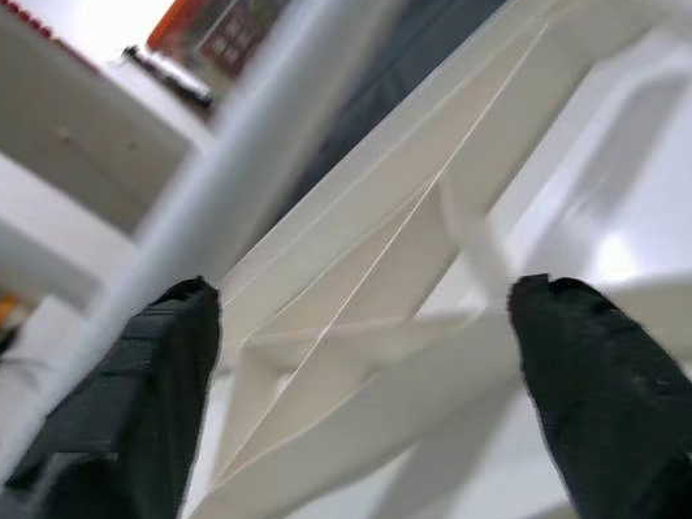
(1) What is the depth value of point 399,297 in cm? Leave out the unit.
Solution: 26.0
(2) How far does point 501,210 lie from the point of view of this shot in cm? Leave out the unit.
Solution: 25.9
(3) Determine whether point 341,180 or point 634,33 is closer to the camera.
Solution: point 634,33
